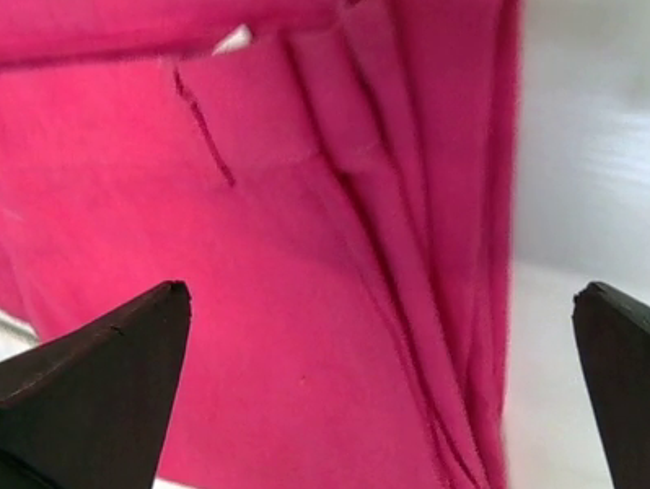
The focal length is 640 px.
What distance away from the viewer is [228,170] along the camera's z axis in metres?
0.225

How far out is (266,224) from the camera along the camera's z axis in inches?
9.20

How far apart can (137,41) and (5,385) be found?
16.0cm

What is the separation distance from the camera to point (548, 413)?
252 millimetres

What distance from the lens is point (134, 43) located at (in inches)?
8.81

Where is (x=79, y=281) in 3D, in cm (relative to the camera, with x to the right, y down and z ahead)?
(-11.3, 1.6, 31.1)

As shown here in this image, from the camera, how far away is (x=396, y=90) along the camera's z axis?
18.5 cm

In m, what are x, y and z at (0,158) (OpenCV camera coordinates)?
(-0.132, -0.035, 0.273)

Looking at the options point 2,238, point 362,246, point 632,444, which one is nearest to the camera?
point 632,444

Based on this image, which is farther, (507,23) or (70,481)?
(507,23)

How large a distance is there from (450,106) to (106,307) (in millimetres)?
204

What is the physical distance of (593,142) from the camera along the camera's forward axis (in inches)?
7.30

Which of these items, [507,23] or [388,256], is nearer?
[507,23]

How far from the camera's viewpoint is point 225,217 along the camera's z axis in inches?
9.56

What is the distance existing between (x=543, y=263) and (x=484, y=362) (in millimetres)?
46

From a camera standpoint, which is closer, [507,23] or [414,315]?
[507,23]

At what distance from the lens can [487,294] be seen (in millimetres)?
226

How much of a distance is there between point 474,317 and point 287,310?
73 mm

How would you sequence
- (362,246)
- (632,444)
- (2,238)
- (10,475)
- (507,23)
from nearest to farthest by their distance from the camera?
(10,475), (632,444), (507,23), (362,246), (2,238)

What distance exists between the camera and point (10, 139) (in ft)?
0.873

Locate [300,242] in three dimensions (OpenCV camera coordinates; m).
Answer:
(-0.008, -0.001, 0.230)

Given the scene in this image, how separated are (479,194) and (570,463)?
134mm

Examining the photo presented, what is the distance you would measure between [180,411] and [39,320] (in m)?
0.086
